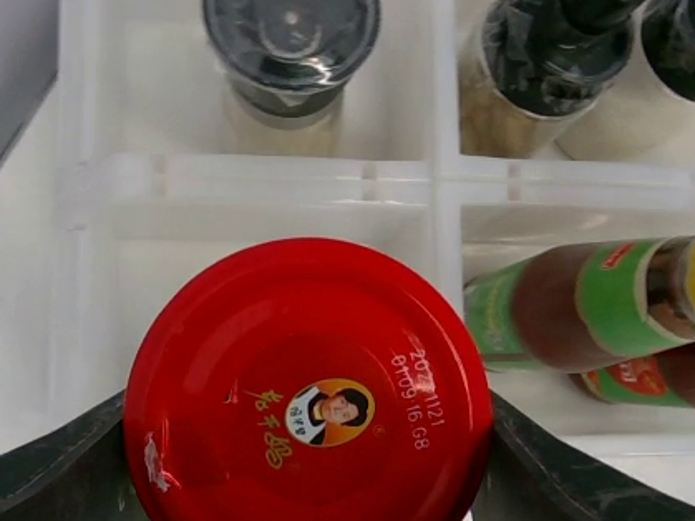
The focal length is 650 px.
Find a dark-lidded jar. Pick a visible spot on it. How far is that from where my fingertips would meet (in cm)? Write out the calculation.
Where the fingertips would meet: pixel (312, 400), depth ≈ 14.9 cm
Dark-lidded jar: pixel (291, 14), depth ≈ 22.4 cm
Forward = object depth - fingertip depth = 22.4 - 14.9 = 7.5 cm
Right of the fingertips ≈ -1.0 cm
Down from the fingertips ≈ -12.5 cm
Total distance = sqrt(forward^2 + right^2 + down^2) = sqrt(7.5^2 + (-1.0)^2 + (-12.5)^2) = 14.6 cm
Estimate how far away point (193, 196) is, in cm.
27.2
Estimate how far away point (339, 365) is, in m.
0.111
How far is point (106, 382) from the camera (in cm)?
31.3
